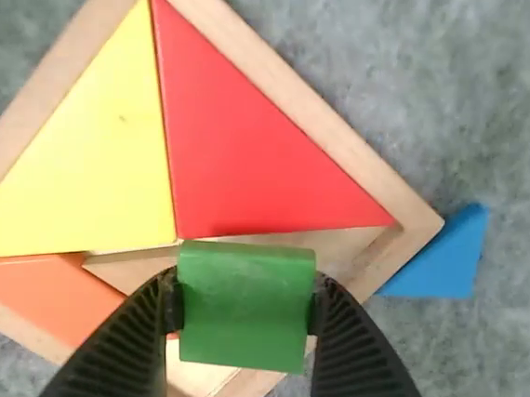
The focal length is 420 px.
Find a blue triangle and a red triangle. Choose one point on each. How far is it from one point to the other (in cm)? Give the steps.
Blue triangle: pixel (443, 255), depth ≈ 14.0 cm
Red triangle: pixel (237, 143), depth ≈ 12.3 cm
Difference in the image plane ≈ 7.6 cm
Depth difference = 14.0 - 12.3 = 1.7 cm
Total distance = √(difference in the image plane² + depth difference²) = √(7.6² + 1.7²) = 7.8 cm
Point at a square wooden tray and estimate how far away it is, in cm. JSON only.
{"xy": [323, 134], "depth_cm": 12.4}
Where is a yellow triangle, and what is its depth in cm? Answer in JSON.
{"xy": [89, 162], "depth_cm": 12.1}
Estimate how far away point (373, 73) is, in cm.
12.9
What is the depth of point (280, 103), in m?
0.12
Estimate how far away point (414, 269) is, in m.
0.14
